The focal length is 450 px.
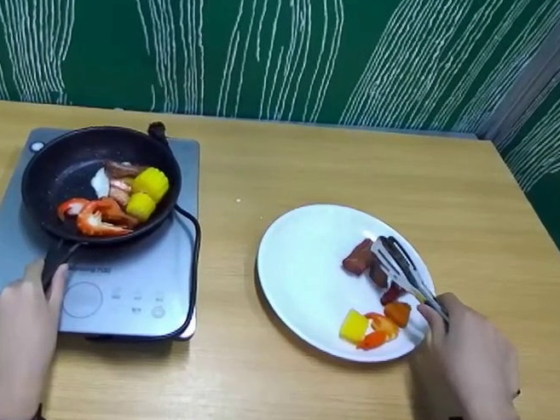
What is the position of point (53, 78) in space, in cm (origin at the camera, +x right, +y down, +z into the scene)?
(-42.3, -24.8, 77.9)

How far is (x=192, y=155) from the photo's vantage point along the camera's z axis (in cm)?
71.8

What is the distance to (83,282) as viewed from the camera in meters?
0.535

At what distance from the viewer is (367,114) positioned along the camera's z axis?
0.967 meters

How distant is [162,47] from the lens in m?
0.761

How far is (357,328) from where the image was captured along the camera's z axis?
0.617 metres

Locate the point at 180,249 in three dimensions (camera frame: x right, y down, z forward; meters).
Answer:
(-0.135, 0.054, 0.601)

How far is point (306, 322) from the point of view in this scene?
2.000 ft

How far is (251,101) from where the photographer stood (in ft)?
2.945

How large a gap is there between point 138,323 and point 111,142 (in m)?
0.279

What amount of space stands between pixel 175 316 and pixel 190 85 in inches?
18.84

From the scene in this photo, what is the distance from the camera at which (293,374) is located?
0.583 meters

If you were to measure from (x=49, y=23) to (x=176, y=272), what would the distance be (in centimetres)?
48.2

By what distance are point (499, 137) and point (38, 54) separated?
3.077 feet

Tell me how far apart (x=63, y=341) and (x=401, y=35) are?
0.732 m

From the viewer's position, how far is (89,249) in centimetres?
56.7

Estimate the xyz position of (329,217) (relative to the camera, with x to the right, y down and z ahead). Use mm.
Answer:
(74, 11, 721)
